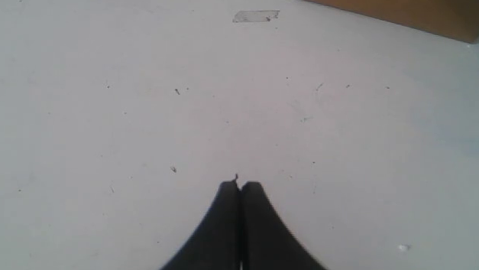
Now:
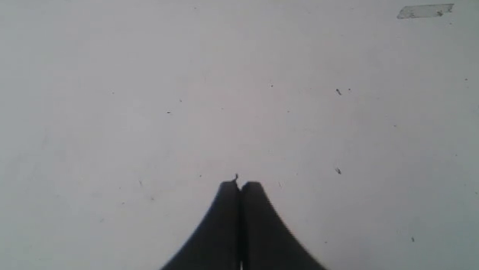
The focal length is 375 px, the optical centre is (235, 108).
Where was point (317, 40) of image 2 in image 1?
[158, 40]
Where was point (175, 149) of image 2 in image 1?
out of view
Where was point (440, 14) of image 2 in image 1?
[268, 19]
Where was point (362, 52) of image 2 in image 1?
[200, 52]
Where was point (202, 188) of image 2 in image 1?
[20, 205]
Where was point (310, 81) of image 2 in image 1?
[149, 81]
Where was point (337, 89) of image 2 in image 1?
[175, 89]
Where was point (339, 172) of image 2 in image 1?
[174, 170]
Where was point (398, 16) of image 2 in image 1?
[233, 20]
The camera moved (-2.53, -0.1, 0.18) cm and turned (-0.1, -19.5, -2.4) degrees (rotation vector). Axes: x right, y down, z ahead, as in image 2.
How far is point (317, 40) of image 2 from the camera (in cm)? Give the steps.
Match in image 1: (158, 40)
Lens distortion: small
Without the rotation = (158, 40) rotated by (0.1, 19.5, 2.4) degrees = (290, 40)
Parallax in x = 290 − 317 = -27 px
Pixels from centre = 290 − 235 = 55 px
Depth = (focal length × move right − pixels from centre × move ahead) / parallax = (375 × (-2.53) − 55 × 0.18) / (-27) = (-948.75 − 9.9) / (-27) = -958.65 / (-27) = 35.5 cm
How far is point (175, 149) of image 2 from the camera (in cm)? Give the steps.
Match in image 1: out of view, so can't triangulate
Depth by eye ≈ 28.6 cm
